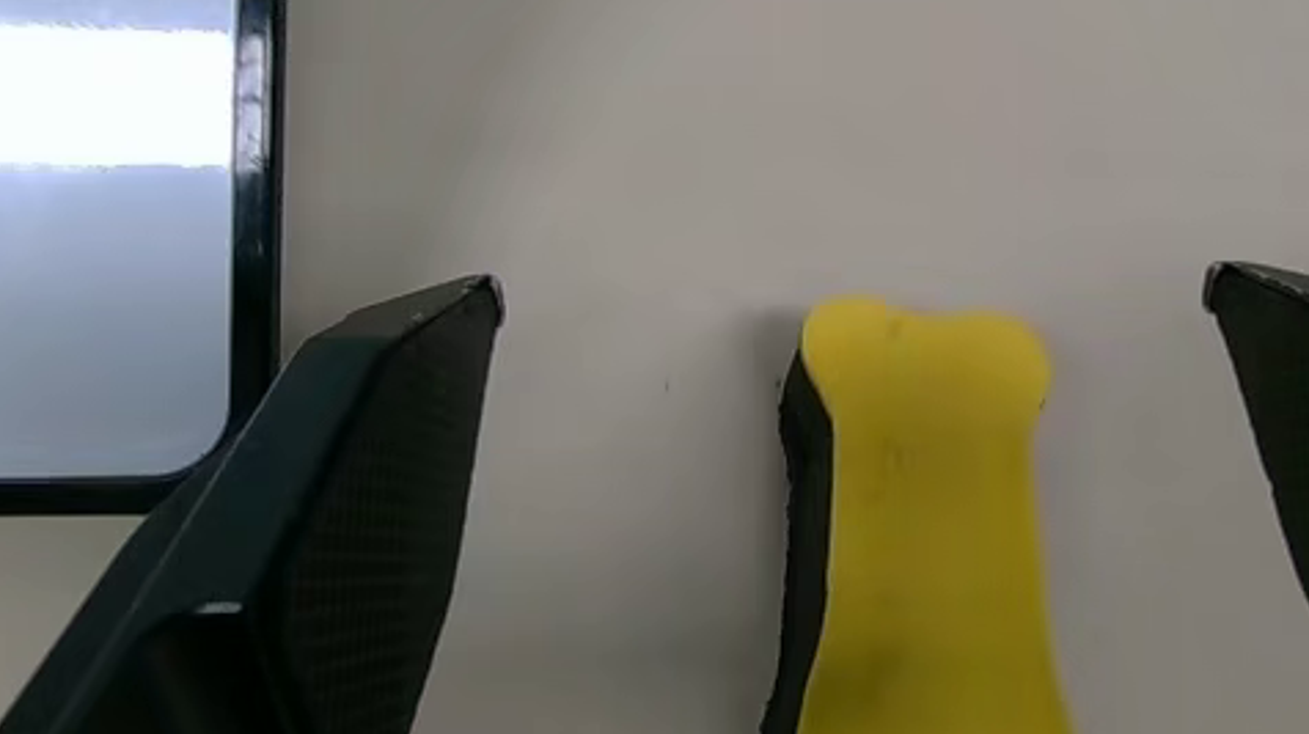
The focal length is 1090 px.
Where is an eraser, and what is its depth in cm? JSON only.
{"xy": [922, 575], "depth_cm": 15.2}
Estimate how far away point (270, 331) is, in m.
0.138
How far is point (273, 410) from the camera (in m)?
0.069
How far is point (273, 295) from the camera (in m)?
0.139
